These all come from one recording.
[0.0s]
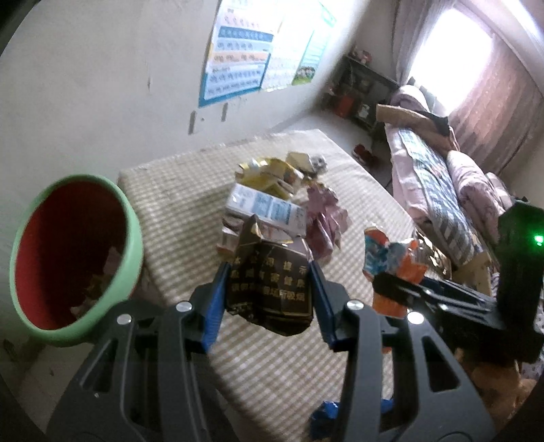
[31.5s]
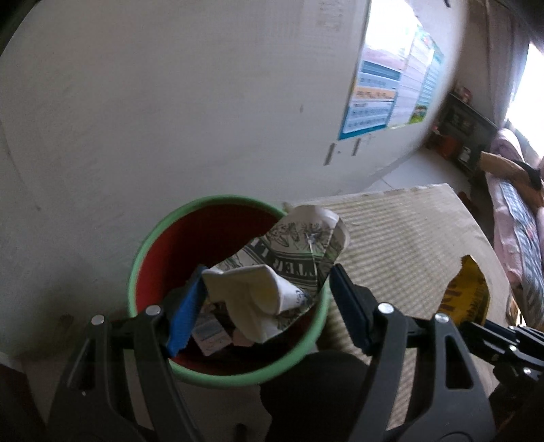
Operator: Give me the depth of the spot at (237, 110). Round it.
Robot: Around 36 cm
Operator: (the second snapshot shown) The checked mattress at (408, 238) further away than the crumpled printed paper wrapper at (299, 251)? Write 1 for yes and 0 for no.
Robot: 1
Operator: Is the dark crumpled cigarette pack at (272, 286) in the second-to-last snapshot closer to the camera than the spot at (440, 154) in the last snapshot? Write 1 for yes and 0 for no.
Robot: 1
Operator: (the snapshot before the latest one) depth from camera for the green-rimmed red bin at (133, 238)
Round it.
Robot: Around 20 cm
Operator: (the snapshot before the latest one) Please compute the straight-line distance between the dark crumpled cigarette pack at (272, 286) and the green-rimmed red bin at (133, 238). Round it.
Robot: Around 19 cm
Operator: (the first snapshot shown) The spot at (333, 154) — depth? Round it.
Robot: Around 52 cm
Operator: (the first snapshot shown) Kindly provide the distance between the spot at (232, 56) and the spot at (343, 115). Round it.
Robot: Around 201 cm
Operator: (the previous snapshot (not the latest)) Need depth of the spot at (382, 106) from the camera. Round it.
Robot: Around 123 cm
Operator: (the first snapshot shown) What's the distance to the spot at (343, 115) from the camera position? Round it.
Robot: Around 218 cm
